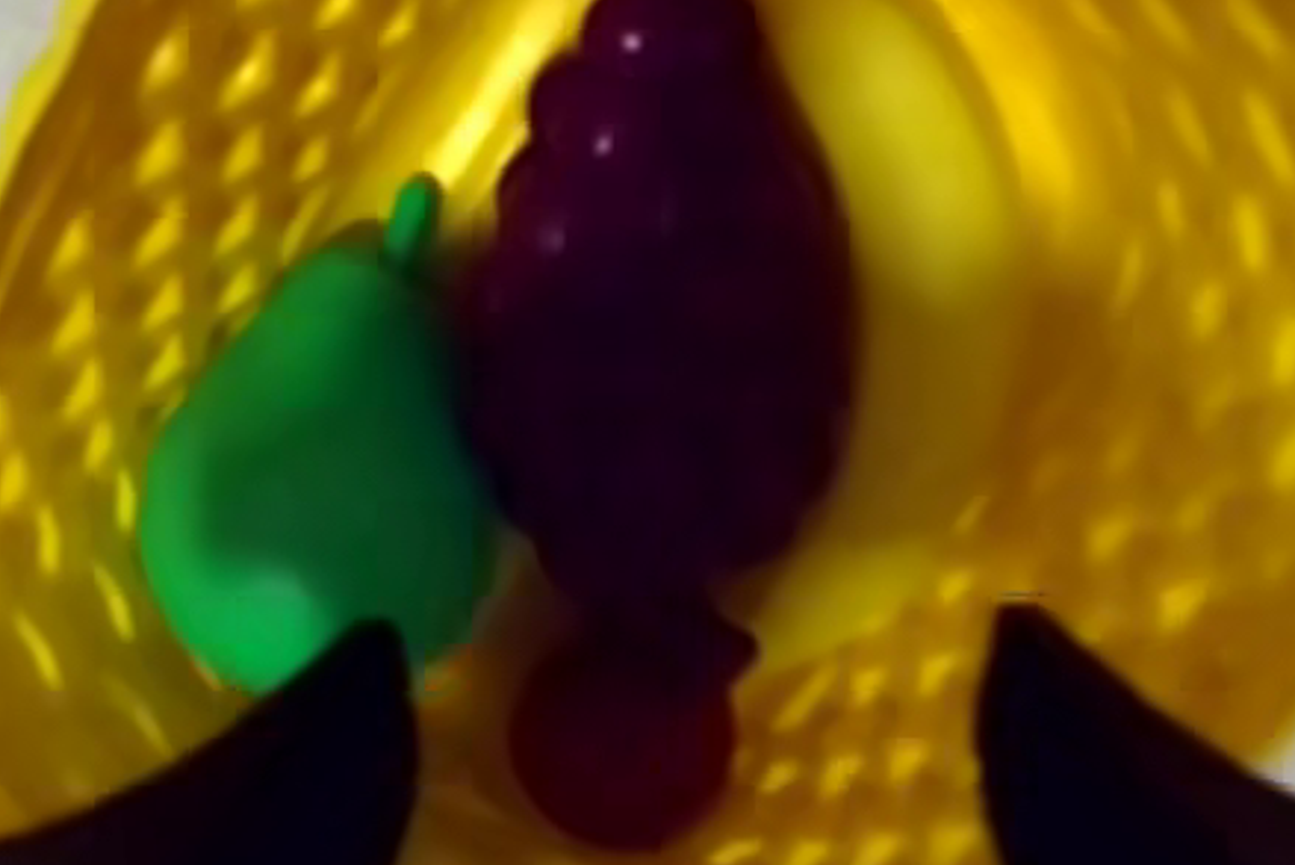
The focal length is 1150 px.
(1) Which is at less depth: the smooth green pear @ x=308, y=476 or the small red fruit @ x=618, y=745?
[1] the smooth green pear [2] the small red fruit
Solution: 1
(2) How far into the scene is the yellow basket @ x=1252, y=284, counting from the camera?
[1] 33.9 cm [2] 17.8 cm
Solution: 2
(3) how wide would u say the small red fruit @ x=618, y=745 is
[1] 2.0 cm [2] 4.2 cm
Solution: 2
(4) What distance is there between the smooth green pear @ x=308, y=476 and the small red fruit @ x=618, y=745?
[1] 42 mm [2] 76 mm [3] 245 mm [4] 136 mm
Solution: 2
